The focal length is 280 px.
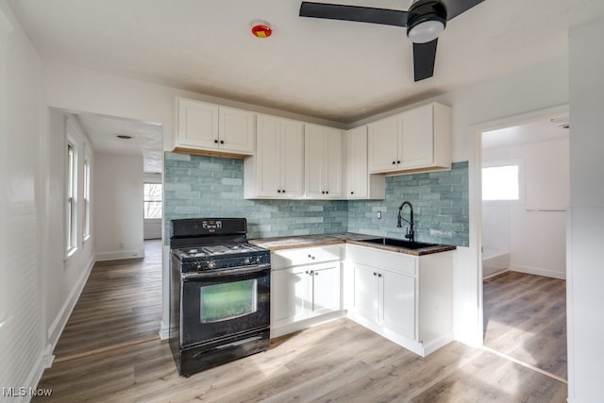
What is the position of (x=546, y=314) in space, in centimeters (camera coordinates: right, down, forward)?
(295, 137, 343)

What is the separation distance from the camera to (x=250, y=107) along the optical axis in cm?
333

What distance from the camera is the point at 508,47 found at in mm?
2082

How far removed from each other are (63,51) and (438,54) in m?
2.87

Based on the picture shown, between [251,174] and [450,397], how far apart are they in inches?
101

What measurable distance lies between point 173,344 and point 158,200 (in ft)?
28.2

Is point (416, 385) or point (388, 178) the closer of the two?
point (416, 385)

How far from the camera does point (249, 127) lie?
9.77 ft

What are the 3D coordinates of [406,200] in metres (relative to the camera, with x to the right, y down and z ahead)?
(1.22, -0.01, 3.32)

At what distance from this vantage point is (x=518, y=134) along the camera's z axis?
4.64 meters

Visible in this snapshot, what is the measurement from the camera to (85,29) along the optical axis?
1902 millimetres

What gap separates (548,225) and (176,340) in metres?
6.18

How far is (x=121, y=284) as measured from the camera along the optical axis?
15.4ft

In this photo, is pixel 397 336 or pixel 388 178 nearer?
pixel 397 336

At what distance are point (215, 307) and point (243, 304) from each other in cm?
24

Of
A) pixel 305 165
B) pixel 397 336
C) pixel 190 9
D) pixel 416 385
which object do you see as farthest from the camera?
pixel 305 165

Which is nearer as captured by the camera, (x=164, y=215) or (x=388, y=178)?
(x=164, y=215)

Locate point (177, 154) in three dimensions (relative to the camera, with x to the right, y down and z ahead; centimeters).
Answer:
(-127, -48, 291)

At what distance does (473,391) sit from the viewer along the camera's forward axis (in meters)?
2.08

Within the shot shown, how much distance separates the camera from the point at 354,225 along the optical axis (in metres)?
4.04

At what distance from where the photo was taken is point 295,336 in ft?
9.53

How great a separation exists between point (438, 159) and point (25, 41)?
3.38 m

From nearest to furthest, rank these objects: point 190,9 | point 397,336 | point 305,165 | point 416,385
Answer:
point 190,9
point 416,385
point 397,336
point 305,165
